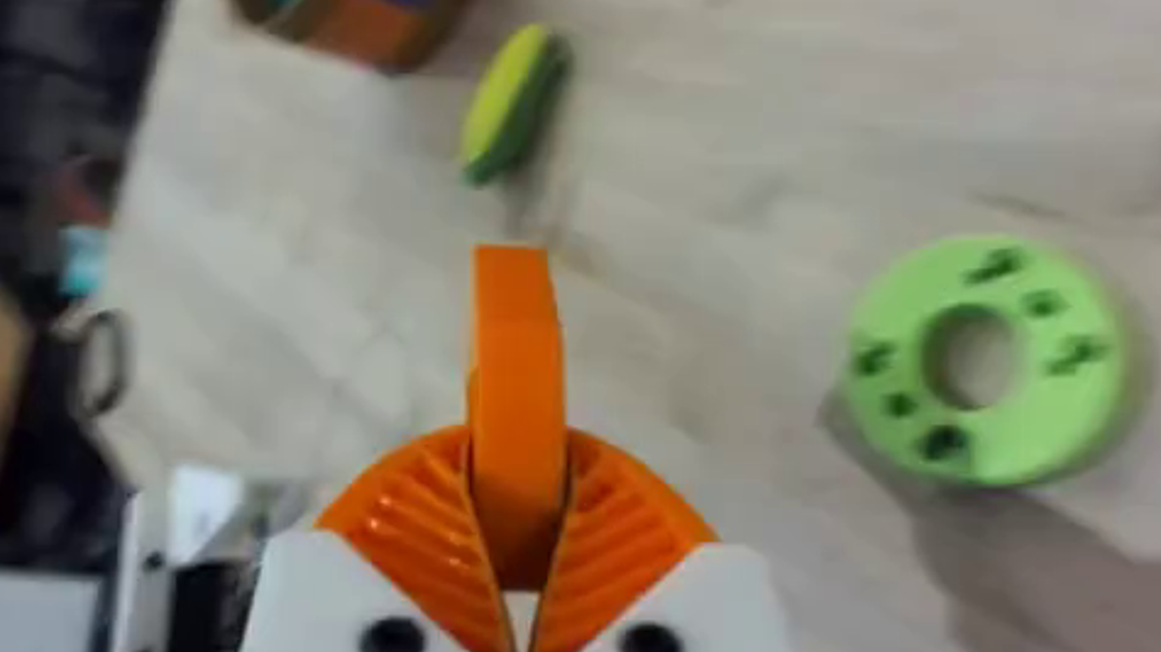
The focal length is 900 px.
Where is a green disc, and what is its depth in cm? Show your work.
Location: (1018, 440)
Edge pixels: (972, 481), (1007, 237)
Span in pixels = sqrt((1007 - 972)**2 + (481 - 237)**2) = 246 px
True span ~ 8.5 cm
Distance from the camera = focal length * true span / span in pixels = 900 * 8.5 / 246 = 31.1 cm
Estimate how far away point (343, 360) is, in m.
0.599
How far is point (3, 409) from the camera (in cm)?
135.4
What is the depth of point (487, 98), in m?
0.487
